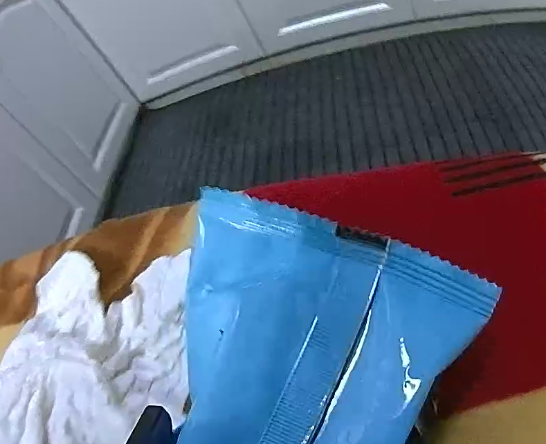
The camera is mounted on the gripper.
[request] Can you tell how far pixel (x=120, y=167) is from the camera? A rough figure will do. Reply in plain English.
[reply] That's 1243 millimeters.
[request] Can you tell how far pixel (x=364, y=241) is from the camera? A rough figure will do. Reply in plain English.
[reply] That's 105 millimeters.
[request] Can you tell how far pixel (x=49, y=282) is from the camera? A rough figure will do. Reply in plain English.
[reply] That's 205 millimeters.
